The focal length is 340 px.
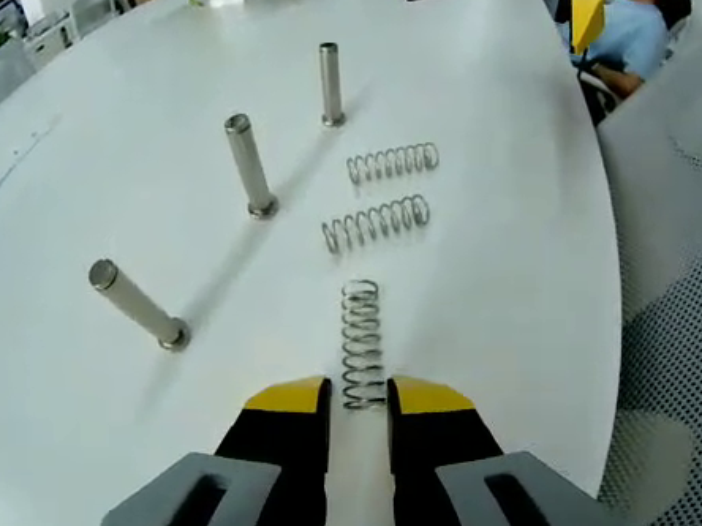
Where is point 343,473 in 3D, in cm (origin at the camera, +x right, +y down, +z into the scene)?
(-0.3, 8.1, 11.0)

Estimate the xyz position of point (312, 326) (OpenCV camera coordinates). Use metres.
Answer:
(-0.017, 0.028, 0.143)

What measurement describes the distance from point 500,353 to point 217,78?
32.6 centimetres

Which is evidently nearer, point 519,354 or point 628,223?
point 519,354

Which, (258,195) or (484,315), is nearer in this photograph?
(484,315)

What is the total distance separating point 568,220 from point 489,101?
12.9 centimetres

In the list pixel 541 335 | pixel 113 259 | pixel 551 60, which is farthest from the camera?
pixel 551 60

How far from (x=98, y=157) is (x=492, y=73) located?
1.236ft

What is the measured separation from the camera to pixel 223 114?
234 mm

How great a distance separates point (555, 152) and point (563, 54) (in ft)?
0.914

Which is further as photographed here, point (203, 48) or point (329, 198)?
point (203, 48)

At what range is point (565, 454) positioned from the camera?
105 mm

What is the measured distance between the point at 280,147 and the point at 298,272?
97 millimetres

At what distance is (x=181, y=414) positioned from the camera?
0.395 ft

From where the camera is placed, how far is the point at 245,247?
0.543ft

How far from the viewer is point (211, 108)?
0.240m

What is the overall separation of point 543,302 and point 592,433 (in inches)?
2.81

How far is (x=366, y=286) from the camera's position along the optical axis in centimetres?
15.3

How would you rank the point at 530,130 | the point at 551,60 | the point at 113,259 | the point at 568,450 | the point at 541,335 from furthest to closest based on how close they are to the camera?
the point at 551,60 > the point at 530,130 > the point at 113,259 > the point at 541,335 > the point at 568,450

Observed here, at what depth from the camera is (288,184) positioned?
188mm

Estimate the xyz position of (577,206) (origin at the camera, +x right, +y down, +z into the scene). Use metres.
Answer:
(0.146, -0.034, 0.177)

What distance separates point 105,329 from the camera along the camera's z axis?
140 mm

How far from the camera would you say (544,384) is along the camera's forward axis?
12.4 cm
